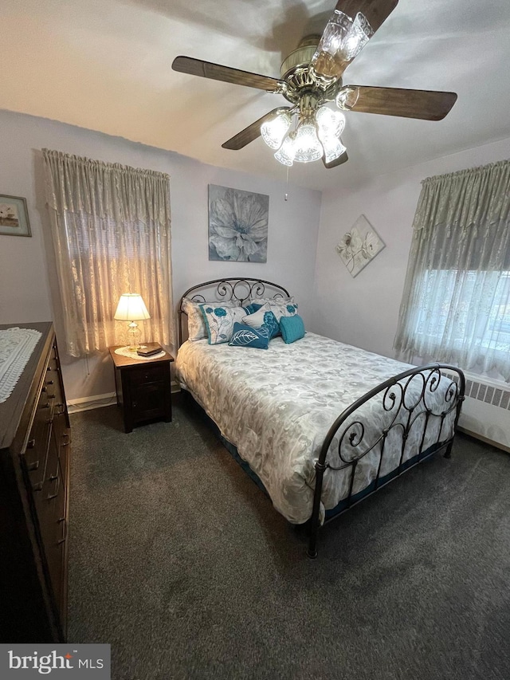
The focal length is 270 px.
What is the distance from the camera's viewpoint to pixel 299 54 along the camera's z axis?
1283mm

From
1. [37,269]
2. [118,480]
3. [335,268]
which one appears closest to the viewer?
[118,480]

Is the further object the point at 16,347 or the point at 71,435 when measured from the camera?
the point at 71,435

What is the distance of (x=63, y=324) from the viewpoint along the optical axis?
2539 millimetres

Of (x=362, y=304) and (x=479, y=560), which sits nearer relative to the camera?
(x=479, y=560)

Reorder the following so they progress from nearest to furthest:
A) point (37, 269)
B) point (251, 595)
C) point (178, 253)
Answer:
1. point (251, 595)
2. point (37, 269)
3. point (178, 253)

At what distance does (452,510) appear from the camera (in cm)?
176

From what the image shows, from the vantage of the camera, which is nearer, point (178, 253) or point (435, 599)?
point (435, 599)

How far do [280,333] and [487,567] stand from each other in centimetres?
226

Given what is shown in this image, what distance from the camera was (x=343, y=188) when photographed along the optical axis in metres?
3.49

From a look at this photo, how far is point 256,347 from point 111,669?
2058 millimetres

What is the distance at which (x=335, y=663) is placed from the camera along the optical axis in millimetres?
1059

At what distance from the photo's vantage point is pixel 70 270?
2.41m

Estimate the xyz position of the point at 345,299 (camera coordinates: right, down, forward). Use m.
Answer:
(1.21, -0.54, 3.65)

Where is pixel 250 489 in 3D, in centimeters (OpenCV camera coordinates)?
(-3, 103, 188)

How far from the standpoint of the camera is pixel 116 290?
265 centimetres

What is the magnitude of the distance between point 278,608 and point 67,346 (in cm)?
255

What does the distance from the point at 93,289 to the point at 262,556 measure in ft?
8.10

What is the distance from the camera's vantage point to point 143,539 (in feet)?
4.95

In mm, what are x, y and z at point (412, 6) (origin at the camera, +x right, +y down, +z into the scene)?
(652, -1381, 1131)

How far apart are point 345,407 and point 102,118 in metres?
2.75

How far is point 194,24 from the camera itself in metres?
1.27

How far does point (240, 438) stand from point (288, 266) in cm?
266
